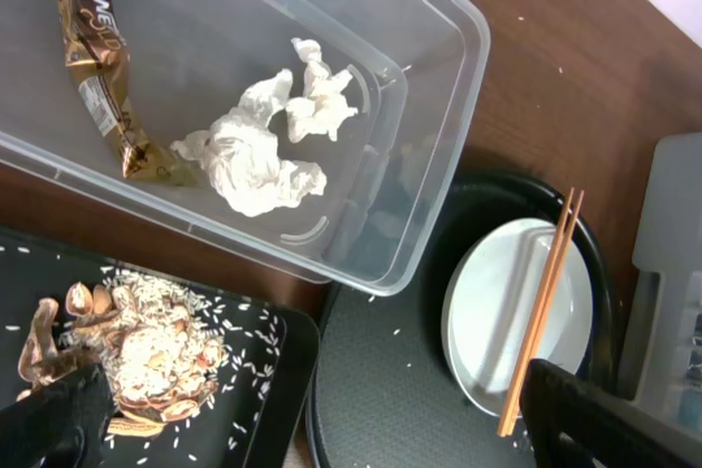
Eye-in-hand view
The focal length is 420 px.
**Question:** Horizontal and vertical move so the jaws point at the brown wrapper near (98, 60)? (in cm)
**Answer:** 12.3 centimetres to the left and 5.7 centimetres up

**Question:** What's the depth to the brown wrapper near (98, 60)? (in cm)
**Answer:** 23.4 centimetres

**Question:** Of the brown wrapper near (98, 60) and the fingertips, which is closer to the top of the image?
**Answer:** the brown wrapper near (98, 60)

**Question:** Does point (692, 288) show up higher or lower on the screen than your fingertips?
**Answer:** higher

